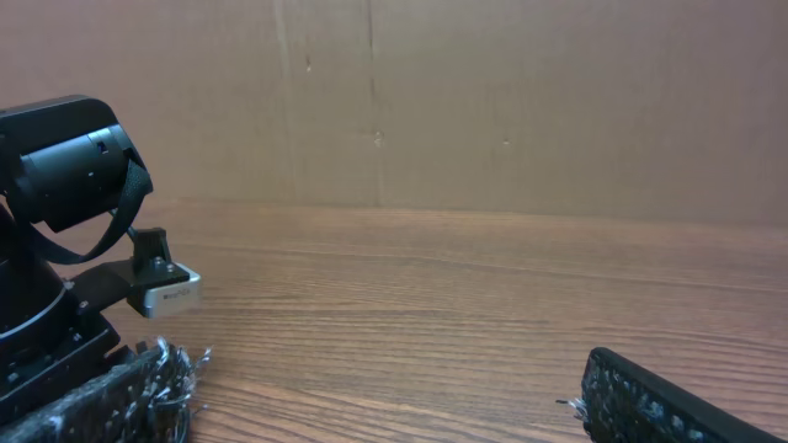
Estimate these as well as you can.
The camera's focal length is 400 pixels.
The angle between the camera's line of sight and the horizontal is 25 deg.
